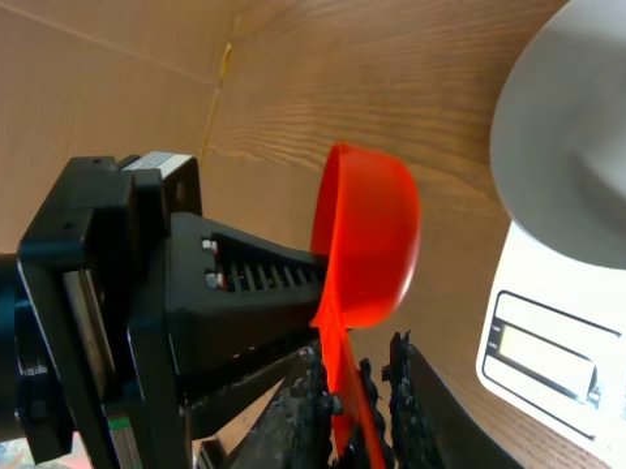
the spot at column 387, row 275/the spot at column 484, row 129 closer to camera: the spot at column 387, row 275
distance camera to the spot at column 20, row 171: 731 mm
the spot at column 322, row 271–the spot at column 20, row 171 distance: 762 mm
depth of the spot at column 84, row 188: 120 mm
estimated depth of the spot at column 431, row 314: 309 mm
